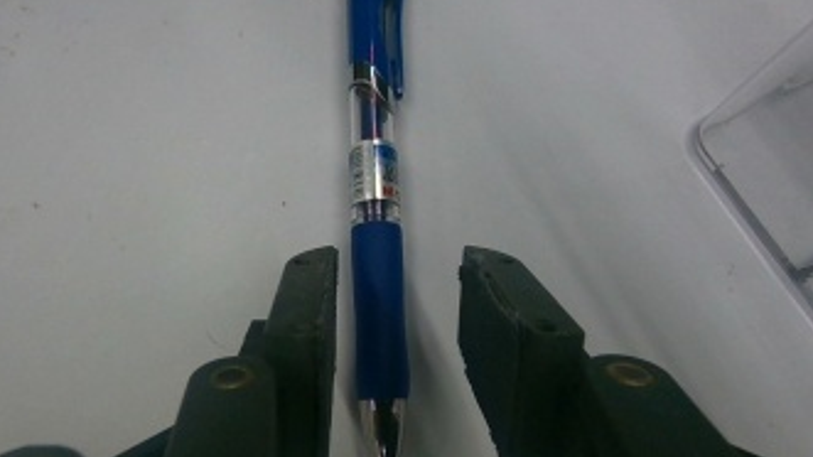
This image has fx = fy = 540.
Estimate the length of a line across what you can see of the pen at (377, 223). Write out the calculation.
Actual span ≈ 1.1 cm
Edge pixels: (352, 223), (399, 223)
Span in pixels = 399 − 352 = 47 px
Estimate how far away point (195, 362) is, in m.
0.123
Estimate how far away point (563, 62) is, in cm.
14.3
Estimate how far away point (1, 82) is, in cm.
14.8
